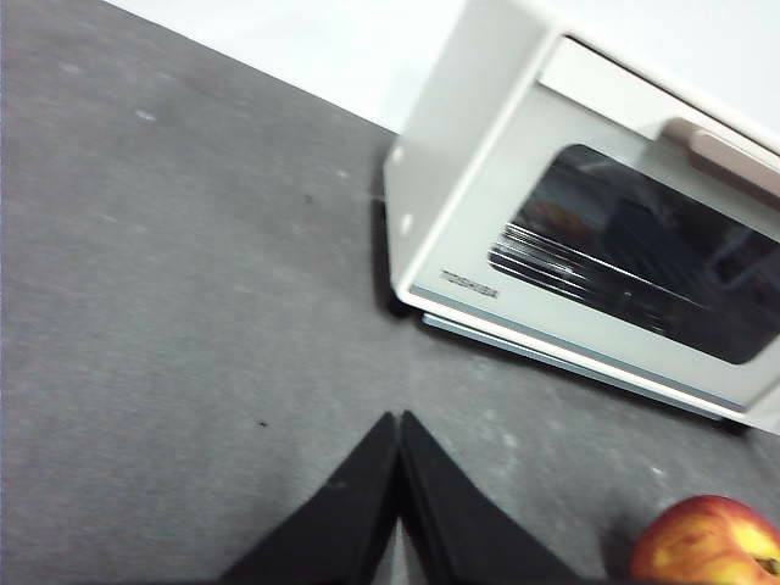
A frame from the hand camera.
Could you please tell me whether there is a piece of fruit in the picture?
Yes, there is a piece of fruit in the picture.
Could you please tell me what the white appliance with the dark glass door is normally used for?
Heating or cooking food.
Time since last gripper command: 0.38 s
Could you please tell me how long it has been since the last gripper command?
0.38 seconds.
Lateral offset direction of the oven @ (585, 232) relative to the TCP: left or right? Tell me briefly.
Right for the oven @ (585, 232).
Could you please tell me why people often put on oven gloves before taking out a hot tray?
They wear them to protect their hands from burns.
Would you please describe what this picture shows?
The picture shows a white Toshiba toaster oven and a red and yellow fruit on a dark grey surface, with the dark tips of a gripper at the bottom.
